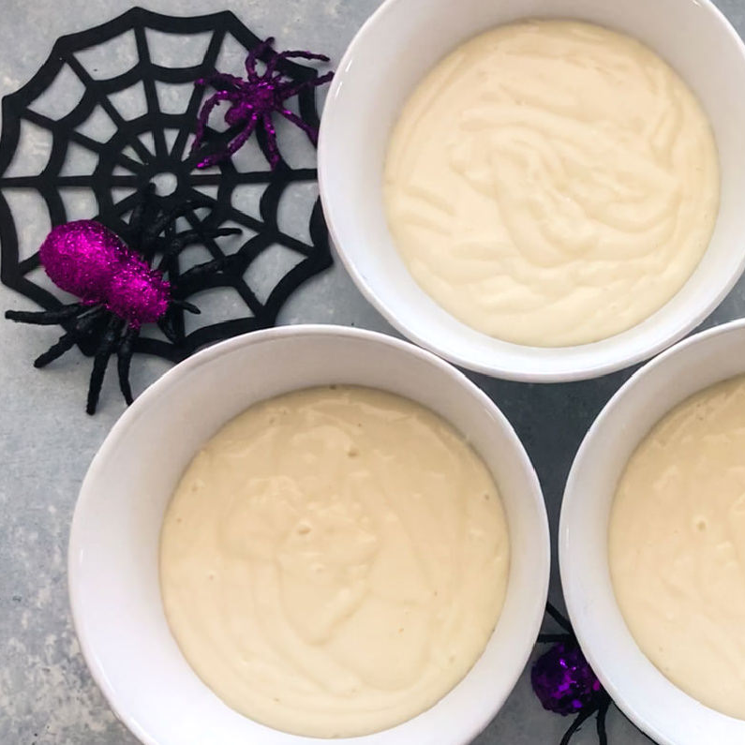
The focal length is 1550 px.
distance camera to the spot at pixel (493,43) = 468 millimetres
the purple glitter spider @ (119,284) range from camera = 459 millimetres
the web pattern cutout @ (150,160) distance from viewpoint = 476 millimetres
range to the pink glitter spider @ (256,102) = 470 millimetres
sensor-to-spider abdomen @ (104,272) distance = 458 millimetres
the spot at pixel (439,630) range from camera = 436 millimetres
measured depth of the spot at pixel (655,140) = 463 millimetres
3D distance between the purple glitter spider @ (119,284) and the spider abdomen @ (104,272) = 6 millimetres
